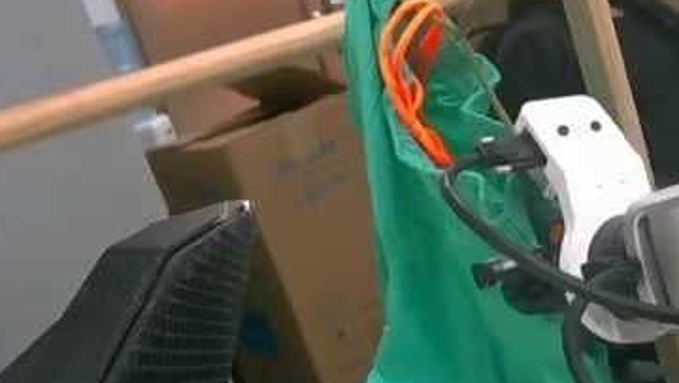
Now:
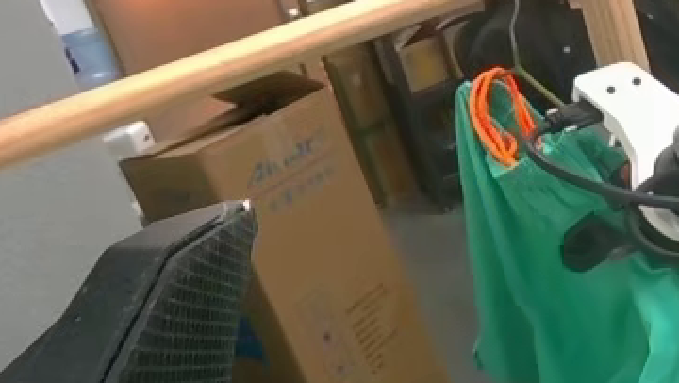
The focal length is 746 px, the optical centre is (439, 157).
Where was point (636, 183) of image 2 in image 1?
moved
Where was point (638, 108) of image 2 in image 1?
moved
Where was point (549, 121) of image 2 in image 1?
moved
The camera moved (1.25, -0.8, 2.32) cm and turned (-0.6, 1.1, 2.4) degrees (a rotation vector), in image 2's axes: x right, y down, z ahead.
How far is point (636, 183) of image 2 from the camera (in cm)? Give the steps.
Same point in image 1: it moved, so can't triangulate
Depth by eye ≈ 35.9 cm
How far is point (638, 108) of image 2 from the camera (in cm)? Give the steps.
Same point in image 1: it moved, so can't triangulate
Depth by eye ≈ 38.4 cm
